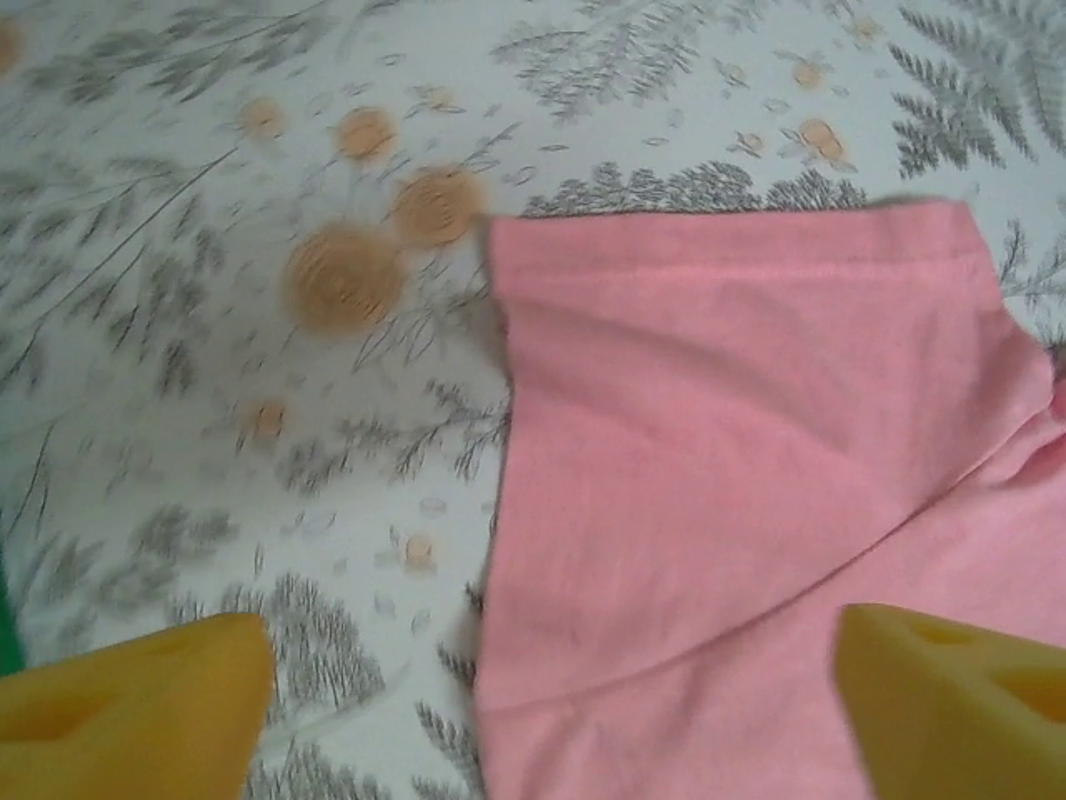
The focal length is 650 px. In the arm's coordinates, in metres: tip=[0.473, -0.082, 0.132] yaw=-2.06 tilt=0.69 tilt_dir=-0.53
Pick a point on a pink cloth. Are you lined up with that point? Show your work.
Pink cloth: at (748, 500)
Going straight down, the gripper lands at: (536, 596)
Offset right in the image ≈ 0.070 m
Offset up in the image ≈ 0.028 m
Image right, in the arm's axes = (cos(yaw), sin(yaw)) = (cos(-2.06), sin(-2.06)) = (-0.470, -0.883)
Image up, in the arm's axes = (-sin(yaw), cos(yaw)) = (0.883, -0.470)
Move = offset right × image right + offset up × image up = 0.070 × (-0.470, -0.883) + 0.028 × (0.883, -0.470) = (-0.008, -0.075) m
Target = tip + move = (0.473, -0.082) + (-0.008, -0.075) = (0.465, -0.157) m
Distance to move = √((-0.008)² + (-0.075)²) = 0.075 m
Lined up (within 0.02 m)? 0.075 ≥ 0.02, so no
